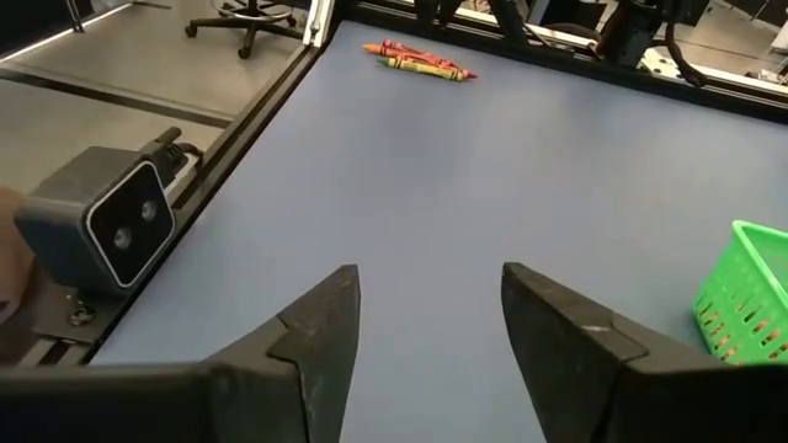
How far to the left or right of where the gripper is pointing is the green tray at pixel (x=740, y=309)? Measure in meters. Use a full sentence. Lining my fingers up with the green tray at pixel (x=740, y=309) takes a sideways move of 0.161 metres to the right.
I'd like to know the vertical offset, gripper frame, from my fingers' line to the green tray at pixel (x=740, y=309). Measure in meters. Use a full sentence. In the tool frame, the up-or-down offset from the tool line to the green tray at pixel (x=740, y=309) is 0.054 metres down.
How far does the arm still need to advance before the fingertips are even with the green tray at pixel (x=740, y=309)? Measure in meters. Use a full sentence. Projected onto the approach axis, the distance from the fingertips to the green tray at pixel (x=740, y=309) comes to 0.073 metres.
